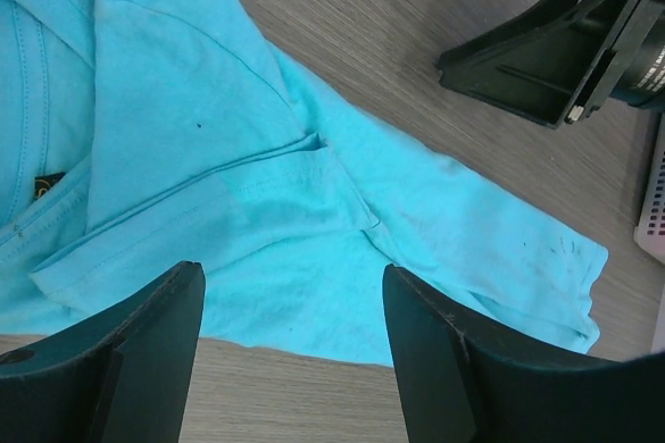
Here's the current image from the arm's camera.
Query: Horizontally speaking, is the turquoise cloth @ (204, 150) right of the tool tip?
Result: No
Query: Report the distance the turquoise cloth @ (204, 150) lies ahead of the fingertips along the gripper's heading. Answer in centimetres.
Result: 9.3 centimetres
